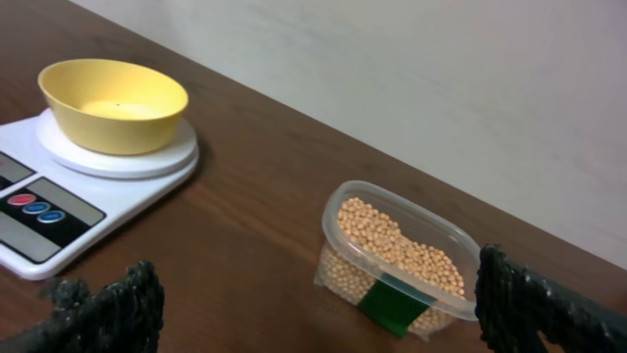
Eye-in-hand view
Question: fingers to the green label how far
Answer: 7.9 inches.

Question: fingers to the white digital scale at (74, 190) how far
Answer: 10.1 inches.

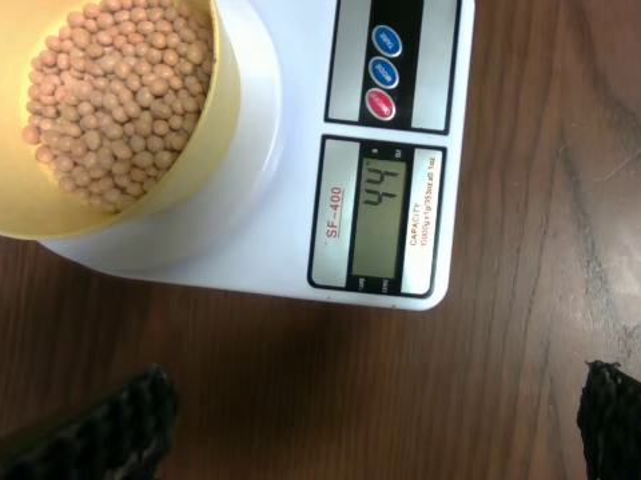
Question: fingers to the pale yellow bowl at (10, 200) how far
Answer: 6.1 inches.

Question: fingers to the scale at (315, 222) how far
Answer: 4.4 inches.

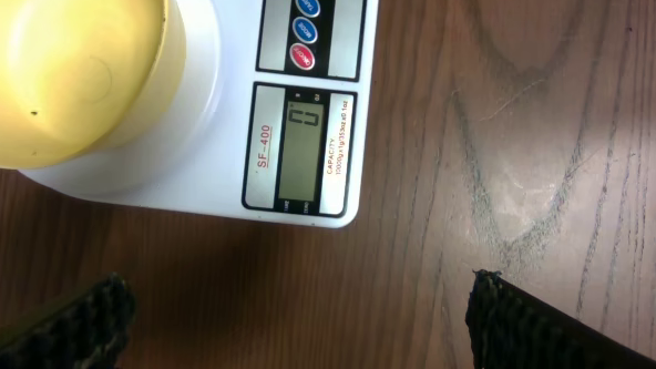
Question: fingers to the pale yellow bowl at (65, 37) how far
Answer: 7.2 inches.

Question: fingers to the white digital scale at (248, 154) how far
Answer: 4.3 inches.

